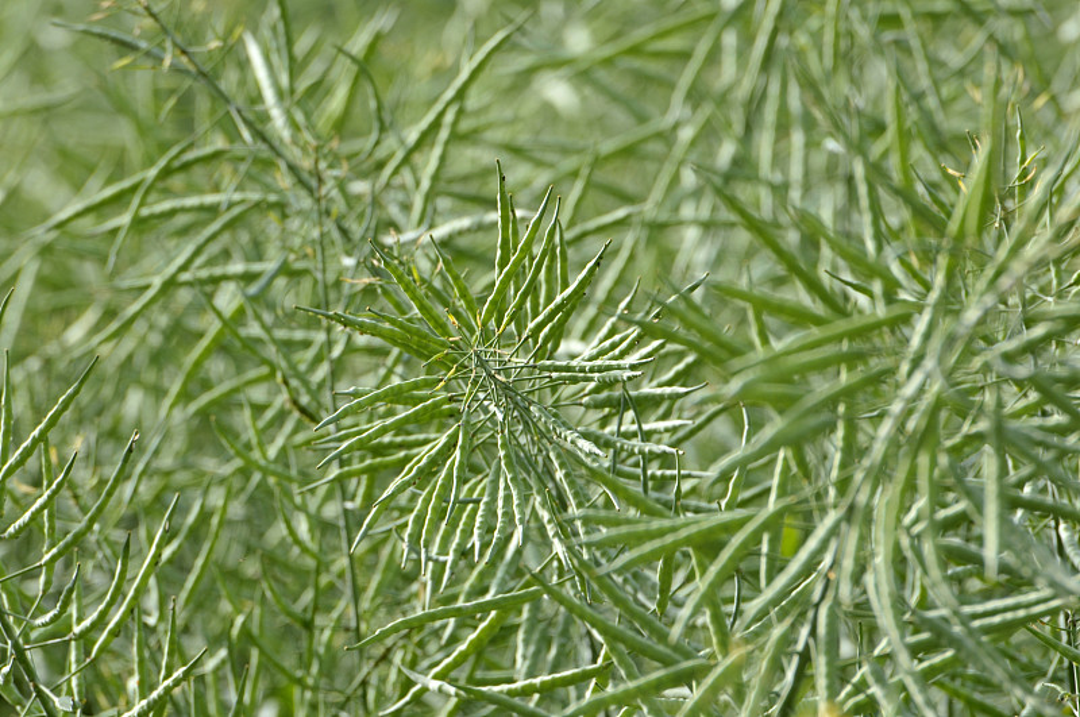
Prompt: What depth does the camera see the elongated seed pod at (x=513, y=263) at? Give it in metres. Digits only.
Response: 0.606

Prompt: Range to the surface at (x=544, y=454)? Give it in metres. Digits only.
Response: 0.648

